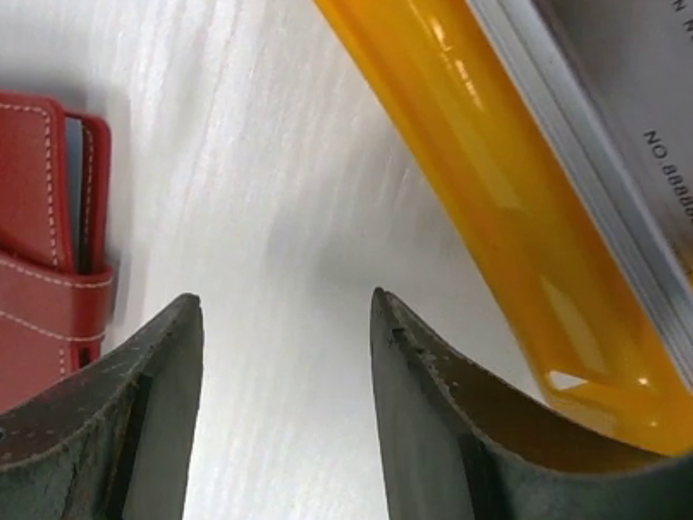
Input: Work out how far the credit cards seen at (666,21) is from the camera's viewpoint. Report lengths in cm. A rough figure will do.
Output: approximately 13cm
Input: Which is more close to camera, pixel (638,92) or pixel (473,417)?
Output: pixel (473,417)
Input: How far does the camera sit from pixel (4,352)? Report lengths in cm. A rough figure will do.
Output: approximately 19cm
